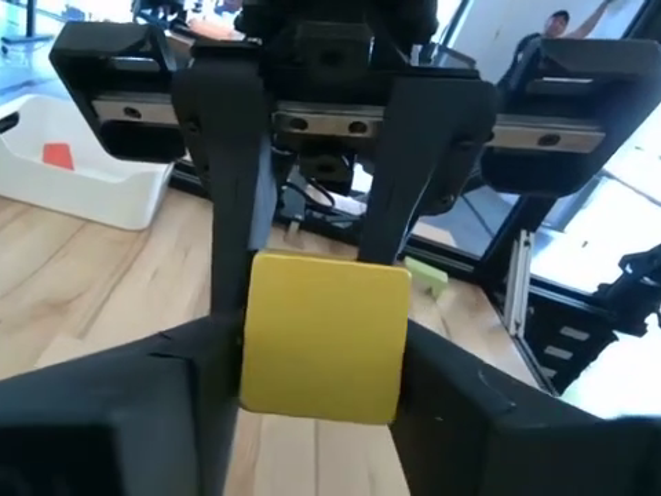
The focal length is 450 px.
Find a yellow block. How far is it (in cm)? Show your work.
Location: (327, 309)
Endpoints: (245, 329), (404, 347)
Size in the image = √((404 - 245)² + (347 - 329)²) = 160 px
True size ≈ 3.1 cm
Distance from the camera = focal length · true size / size in the image = 450 · 3.1 / 160 = 8.7 cm
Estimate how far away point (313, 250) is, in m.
0.611
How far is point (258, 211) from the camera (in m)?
0.126
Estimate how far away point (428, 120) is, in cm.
11.9
